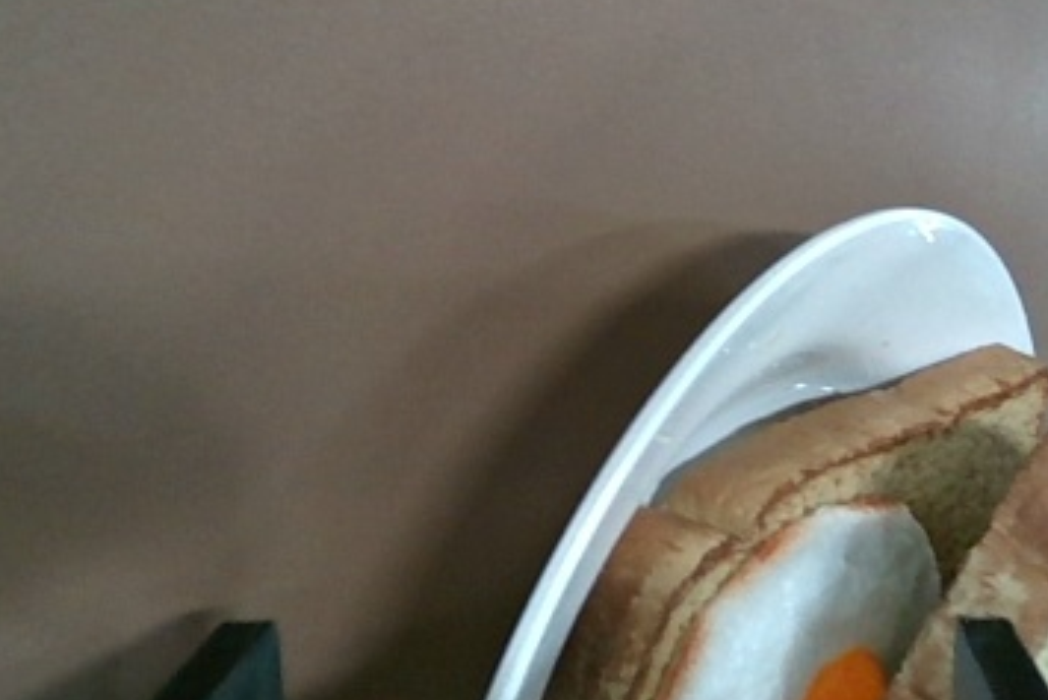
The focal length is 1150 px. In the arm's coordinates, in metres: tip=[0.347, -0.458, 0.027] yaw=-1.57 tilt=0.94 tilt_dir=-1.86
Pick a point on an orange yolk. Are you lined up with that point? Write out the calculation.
Orange yolk: pixel (848, 686)
Spot straight below the gripper: (452, 557)
Gap right in the picture: about 0.058 m
Gap up in the picture: about -0.045 m
Picture right, in the arm's axes = (cos(yaw), sin(yaw)) = (cos(-1.57), sin(-1.57)) = (0.001, -1.000)
Picture up, in the arm's axes = (-sin(yaw), cos(yaw)) = (1.000, 0.001)
Move = gap right * picture right + gap up * picture up = 0.058 * (0.001, -1.000) + (-0.045) * (1.000, 0.001) = (-0.045, -0.058) m
Goal = tip + move = (0.347, -0.458) + (-0.045, -0.058) = (0.302, -0.516) m
Distance to move = sqrt((-0.045)^2 + (-0.058)^2) = 0.073 m
Lined up (within 0.02 m)? 0.073 >= 0.02, so no
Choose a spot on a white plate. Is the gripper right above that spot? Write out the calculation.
White plate: pixel (901, 287)
Spot straight below the gripper: (452, 557)
Gap right in the picture: about 0.105 m
Gap up in the picture: about 0.018 m
Picture right, in the arm's axes = (cos(yaw), sin(yaw)) = (cos(-1.57), sin(-1.57)) = (0.001, -1.000)
Picture up, in the arm's axes = (-sin(yaw), cos(yaw)) = (1.000, 0.001)
Move = gap right * picture right + gap up * picture up = 0.105 * (0.001, -1.000) + 0.018 * (1.000, 0.001) = (0.018, -0.105) m
Goal = tip + move = (0.347, -0.458) + (0.018, -0.105) = (0.365, -0.563) m
Distance to move = sqrt(0.018^2 + (-0.105)^2) = 0.107 m
Lined up (within 0.02 m)? 0.107 >= 0.02, so no
